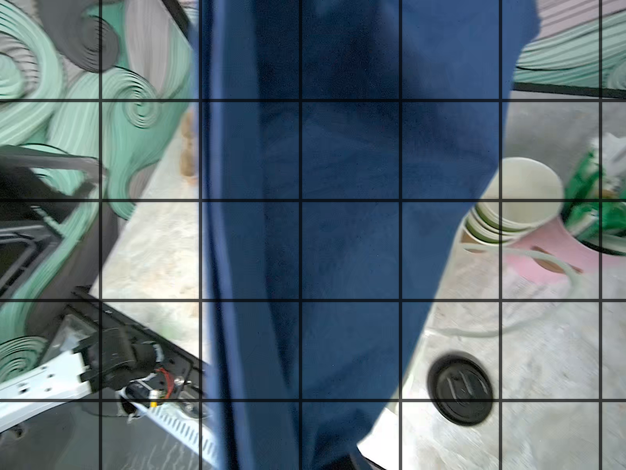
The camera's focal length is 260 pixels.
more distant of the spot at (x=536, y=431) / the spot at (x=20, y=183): spot at (x=536, y=431)
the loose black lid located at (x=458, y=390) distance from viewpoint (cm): 40.5
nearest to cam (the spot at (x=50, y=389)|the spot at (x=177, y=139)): spot at (x=50, y=389)
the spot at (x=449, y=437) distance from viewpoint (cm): 41.3
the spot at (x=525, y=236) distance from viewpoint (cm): 39.7
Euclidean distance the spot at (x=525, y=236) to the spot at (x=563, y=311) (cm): 14.1
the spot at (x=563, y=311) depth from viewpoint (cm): 43.0
